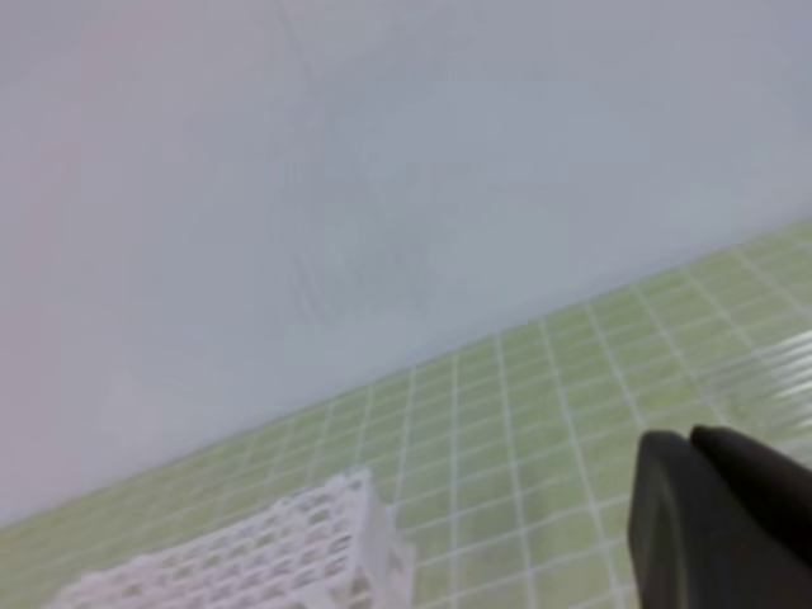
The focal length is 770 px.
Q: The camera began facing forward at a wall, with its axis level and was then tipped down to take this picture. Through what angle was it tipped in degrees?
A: 15
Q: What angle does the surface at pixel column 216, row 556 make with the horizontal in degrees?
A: 1
